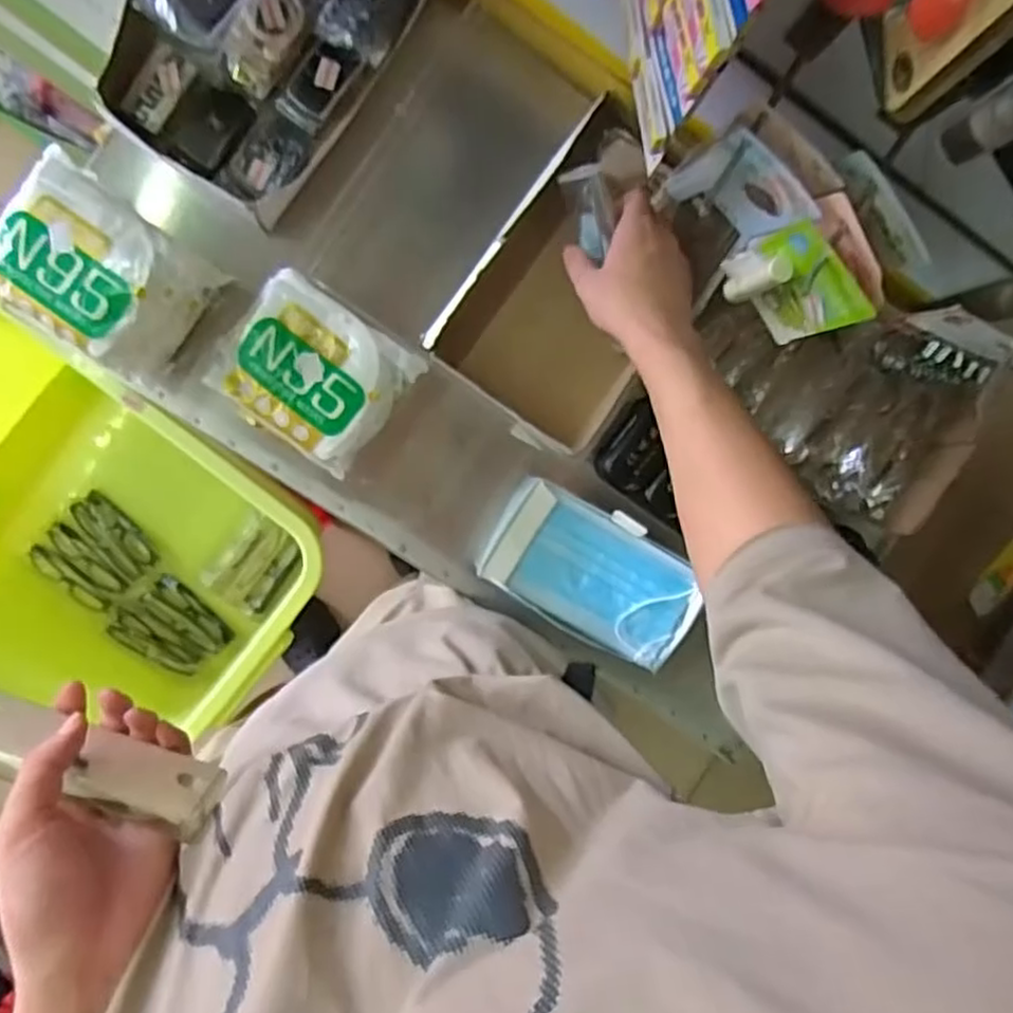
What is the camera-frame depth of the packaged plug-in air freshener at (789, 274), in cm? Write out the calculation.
Edge pixels: (754, 238), (822, 334)
Actual size parallel to the image plane ≈ 8.1 cm
Size in the image = √((822 − 754)² + (334 − 238)²) = 118 px
Focal length ≈ 730 px
Distance = focal length × actual size ÷ size in the image = 730 × 8.1 ÷ 118 = 50.1 cm
